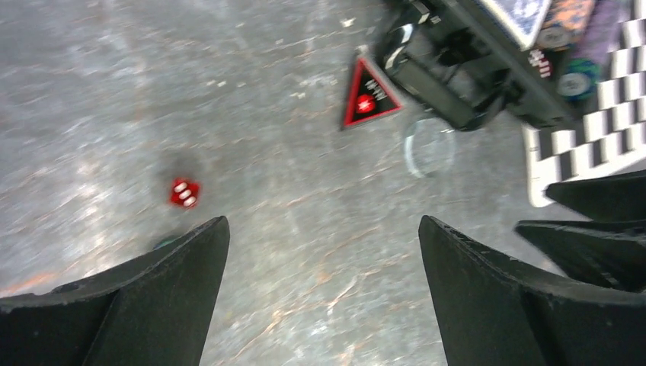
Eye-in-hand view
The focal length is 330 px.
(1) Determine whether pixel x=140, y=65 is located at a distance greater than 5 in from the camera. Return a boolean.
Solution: true
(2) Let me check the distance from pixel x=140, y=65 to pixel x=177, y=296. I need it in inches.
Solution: 7.0 in
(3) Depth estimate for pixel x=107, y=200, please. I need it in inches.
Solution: 8.3 in
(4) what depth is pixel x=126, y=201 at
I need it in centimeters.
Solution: 21.5 cm
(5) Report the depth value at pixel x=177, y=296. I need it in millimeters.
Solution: 98 mm
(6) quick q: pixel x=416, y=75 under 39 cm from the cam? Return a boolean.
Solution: true
